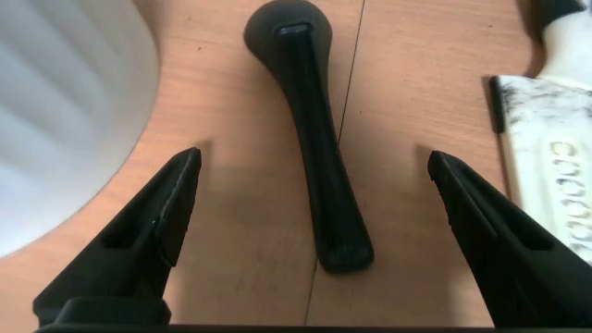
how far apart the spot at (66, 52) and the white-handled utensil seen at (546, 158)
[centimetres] 18.5
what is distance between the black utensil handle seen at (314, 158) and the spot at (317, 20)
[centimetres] 6.8
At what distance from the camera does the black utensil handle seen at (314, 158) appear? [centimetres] 12.3
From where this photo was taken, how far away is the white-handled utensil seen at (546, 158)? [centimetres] 12.6
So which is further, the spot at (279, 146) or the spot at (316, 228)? spot at (279, 146)
